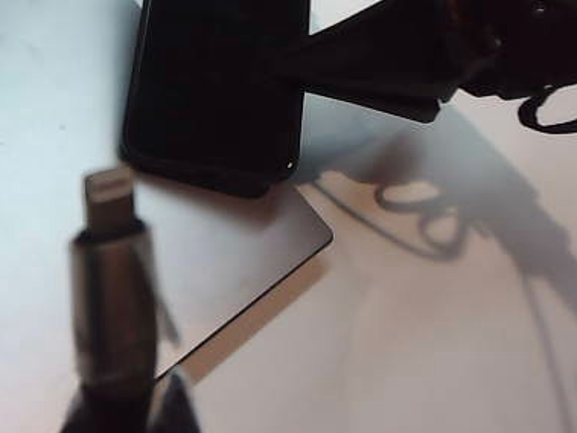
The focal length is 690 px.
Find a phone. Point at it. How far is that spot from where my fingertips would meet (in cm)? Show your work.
Where the fingertips would meet: at (135, 399), depth ≈ 9.5 cm
Phone: at (221, 28), depth ≈ 33.0 cm
Forward = object depth − fingertip depth = 33.0 − 9.5 = 23.5 cm
Right of the fingertips ≈ 1.8 cm
Down from the fingertips ≈ -8.3 cm
Straight-line distance = √(forward² + right² + down²) = √(23.5² + 1.8² + (-8.3)²) = 25.0 cm
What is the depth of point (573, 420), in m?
0.339
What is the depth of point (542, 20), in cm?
28.6
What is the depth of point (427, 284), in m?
0.355
